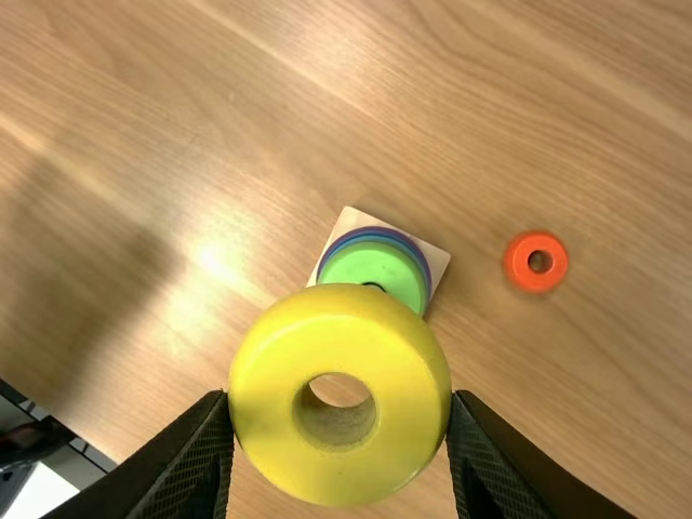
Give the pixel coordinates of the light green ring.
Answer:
(381, 271)

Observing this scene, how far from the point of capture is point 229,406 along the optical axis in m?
0.091

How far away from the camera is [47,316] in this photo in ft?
1.115

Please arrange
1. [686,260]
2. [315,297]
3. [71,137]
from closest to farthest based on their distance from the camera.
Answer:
[315,297] → [686,260] → [71,137]

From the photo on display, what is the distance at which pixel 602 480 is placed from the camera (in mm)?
310

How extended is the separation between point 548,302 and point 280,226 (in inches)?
8.20

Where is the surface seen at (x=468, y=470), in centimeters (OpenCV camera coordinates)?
(2.6, 4.2, 8.3)

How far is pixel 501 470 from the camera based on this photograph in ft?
0.220

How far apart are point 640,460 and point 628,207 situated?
0.615 feet

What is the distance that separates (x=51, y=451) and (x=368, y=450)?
0.390 metres

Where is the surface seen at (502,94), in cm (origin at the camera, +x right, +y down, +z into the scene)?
(12.0, -12.3, 30.7)

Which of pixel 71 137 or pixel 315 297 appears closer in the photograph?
pixel 315 297

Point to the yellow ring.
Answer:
(265, 378)

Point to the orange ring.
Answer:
(537, 263)

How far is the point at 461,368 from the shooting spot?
316 mm

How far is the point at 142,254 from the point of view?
332mm

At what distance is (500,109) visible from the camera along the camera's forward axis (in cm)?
30.7

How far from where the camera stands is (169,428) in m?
0.074

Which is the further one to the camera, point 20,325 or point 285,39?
point 20,325

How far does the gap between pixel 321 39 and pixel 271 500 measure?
0.360m
